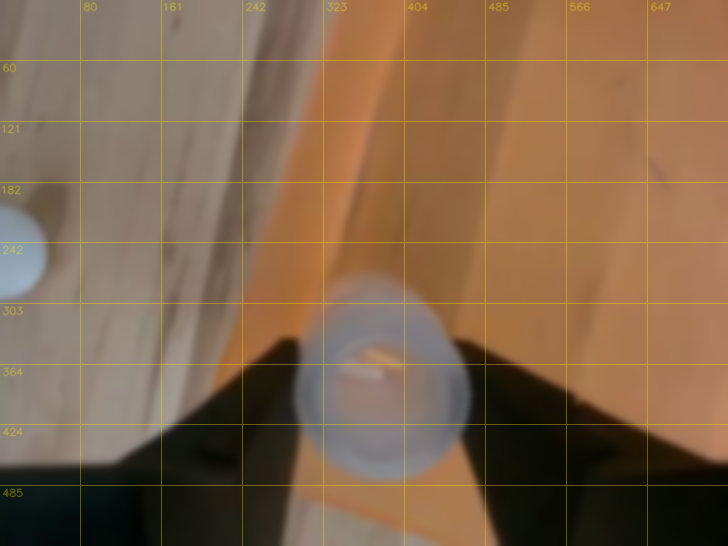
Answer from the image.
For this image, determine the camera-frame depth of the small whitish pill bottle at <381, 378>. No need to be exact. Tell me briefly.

Depth: 4 in.

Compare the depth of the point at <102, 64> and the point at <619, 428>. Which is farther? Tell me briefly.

The point at <102, 64> lies farther out.

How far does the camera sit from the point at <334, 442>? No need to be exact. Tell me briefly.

4 in from the camera.

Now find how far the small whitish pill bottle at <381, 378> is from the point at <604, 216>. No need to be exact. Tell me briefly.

They're about 4 in apart.

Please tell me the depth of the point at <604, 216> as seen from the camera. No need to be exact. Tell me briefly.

It's roughly 7 in from the lens.

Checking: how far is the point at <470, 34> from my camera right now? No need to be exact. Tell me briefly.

The camera is 7 in from the point at <470, 34>.

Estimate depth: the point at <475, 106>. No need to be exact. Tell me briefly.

The depth is 7 in.

